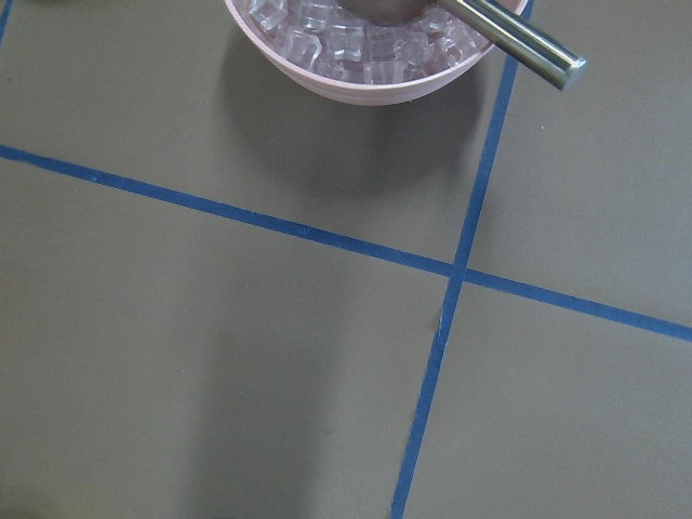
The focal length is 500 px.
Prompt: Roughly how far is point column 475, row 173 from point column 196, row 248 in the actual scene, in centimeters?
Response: The vector from point column 475, row 173 to point column 196, row 248 has a length of 22.1 centimetres.

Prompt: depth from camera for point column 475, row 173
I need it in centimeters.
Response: In this image, the depth of point column 475, row 173 is roughly 38.4 centimetres.

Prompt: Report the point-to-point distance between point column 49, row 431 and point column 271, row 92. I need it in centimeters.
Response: From point column 49, row 431 to point column 271, row 92 it is 30.8 centimetres.

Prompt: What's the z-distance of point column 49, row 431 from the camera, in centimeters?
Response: The estimated depth of point column 49, row 431 from the camera is 37.2 centimetres.

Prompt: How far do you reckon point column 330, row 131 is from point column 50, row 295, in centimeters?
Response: A string stretched from point column 330, row 131 to point column 50, row 295 would measure 24.9 centimetres.

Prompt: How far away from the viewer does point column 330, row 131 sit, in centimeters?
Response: From the viewpoint of this photo, point column 330, row 131 is 38.9 centimetres away.

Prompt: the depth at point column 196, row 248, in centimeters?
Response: The camera's distance to point column 196, row 248 comes out to 38.3 centimetres.

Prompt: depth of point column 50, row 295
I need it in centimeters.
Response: Along the camera's viewing axis, point column 50, row 295 is 38.1 centimetres out.

